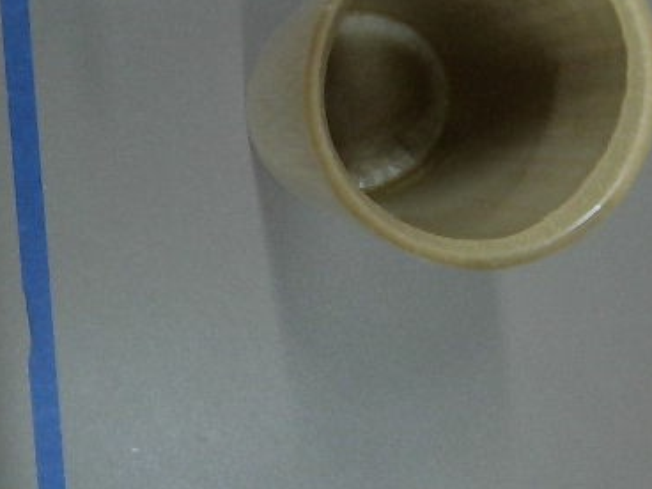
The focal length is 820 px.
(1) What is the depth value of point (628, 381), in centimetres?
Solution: 34.7
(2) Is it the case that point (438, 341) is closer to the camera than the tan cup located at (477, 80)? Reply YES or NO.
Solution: NO.
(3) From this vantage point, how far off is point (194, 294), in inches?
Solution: 12.2
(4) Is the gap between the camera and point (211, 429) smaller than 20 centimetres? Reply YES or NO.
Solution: NO.
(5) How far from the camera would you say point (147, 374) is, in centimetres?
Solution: 31.0
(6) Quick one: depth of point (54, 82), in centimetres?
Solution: 28.7
